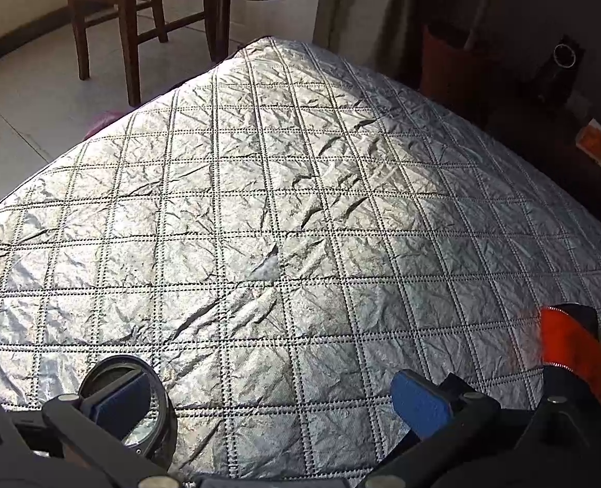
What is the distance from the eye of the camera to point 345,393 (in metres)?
0.260

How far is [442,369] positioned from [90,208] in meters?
0.345

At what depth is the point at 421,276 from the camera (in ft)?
1.096

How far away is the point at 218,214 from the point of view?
0.344m

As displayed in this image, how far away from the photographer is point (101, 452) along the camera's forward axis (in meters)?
0.061

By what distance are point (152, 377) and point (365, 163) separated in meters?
0.305

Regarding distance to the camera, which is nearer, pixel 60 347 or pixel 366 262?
pixel 60 347

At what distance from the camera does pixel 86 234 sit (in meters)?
0.310

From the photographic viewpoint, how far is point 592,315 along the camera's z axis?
0.316 meters

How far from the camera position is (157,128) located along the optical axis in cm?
41.0

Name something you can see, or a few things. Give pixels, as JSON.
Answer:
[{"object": "magnifying glass", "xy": [129, 403]}]

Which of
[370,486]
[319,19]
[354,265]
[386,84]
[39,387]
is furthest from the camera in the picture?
[319,19]

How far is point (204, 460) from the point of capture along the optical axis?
21.7 centimetres

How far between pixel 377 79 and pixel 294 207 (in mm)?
306

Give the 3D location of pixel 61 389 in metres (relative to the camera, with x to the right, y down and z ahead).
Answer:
(-0.173, 0.102, 0.225)

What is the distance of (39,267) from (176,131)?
0.706 feet

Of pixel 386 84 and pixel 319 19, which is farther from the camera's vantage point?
pixel 319 19

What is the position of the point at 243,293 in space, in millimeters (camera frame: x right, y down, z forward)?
(-44, 38, 297)
